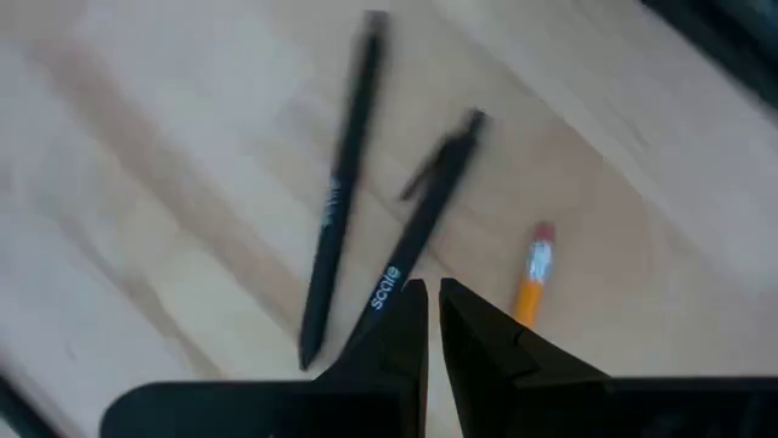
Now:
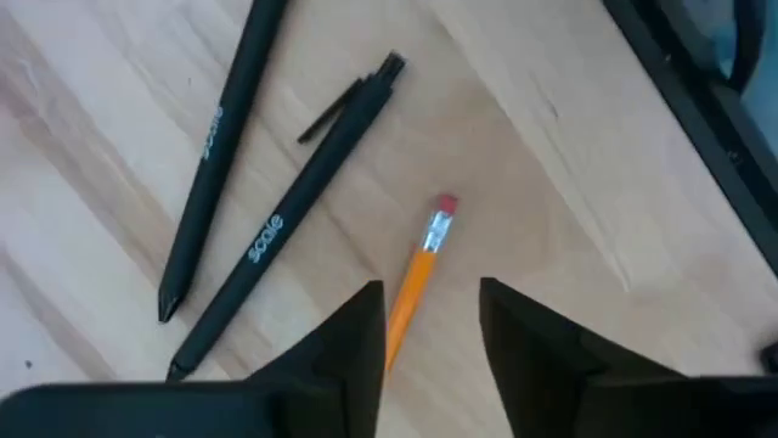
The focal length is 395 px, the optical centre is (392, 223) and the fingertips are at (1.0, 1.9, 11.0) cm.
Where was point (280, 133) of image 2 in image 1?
[383, 195]
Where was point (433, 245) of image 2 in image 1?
[537, 273]
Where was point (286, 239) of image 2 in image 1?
[402, 286]
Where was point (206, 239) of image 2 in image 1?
[332, 295]
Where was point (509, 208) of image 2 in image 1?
[609, 228]
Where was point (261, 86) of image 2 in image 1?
[362, 158]
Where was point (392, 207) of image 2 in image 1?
[494, 245]
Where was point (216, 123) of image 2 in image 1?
[331, 194]
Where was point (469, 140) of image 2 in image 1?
[559, 172]
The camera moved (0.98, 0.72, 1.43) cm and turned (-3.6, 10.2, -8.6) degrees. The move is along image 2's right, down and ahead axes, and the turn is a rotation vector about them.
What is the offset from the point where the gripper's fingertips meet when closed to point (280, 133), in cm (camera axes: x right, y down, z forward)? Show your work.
Same point in image 1: (383, 195)
Lens distortion: small
Without the rotation = (383, 195) rotated by (3.6, -10.2, 8.6) degrees = (318, 163)
Disparity in x = 318 - 280 = 38 px
Pixels from centre = 318 - 392 = -74 px
Depth = (focal length * move right - pixels from centre * move ahead) / disparity = (395 * 0.98 - (-74) * 1.43) / 38 = (387.1 - (-105.82)) / 38 = 492.92 / 38 = 13.0 cm
Right of the camera = (x - centre x) * depth / focal length = (280 - 392) * 13.0 / 395 = -3.7 cm
Down from the camera = (y - centre y) * depth / focal length = (133 - 223) * 13.0 / 395 = -3.0 cm
Offset = (right, down, depth) - fingertips = (-3.7, -3.0, 13.0) - (1.0, 1.9, 11.0) = (-4.7, -4.9, 2.0) cm
Between the fingers? no
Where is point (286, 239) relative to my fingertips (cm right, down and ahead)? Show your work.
Same point in image 1: (402, 286)
Lens distortion: small
Without the rotation = (402, 286) rotated by (3.6, -10.2, 8.6) degrees = (324, 257)
Disparity in x = 324 - 286 = 38 px
Pixels from centre = 324 - 392 = -68 px
Depth = (focal length * move right - pixels from centre * move ahead) / disparity = (395 * 0.98 - (-68) * 1.43) / 38 = (387.1 - (-97.24)) / 38 = 484.34 / 38 = 12.7 cm
Right of the camera = (x - centre x) * depth / focal length = (286 - 392) * 12.7 / 395 = -3.4 cm
Down from the camera = (y - centre y) * depth / focal length = (239 - 223) * 12.7 / 395 = 0.5 cm
Offset = (right, down, depth) - fingertips = (-3.4, 0.5, 12.7) - (1.0, 1.9, 11.0) = (-4.4, -1.4, 1.7) cm
Between the fingers? no
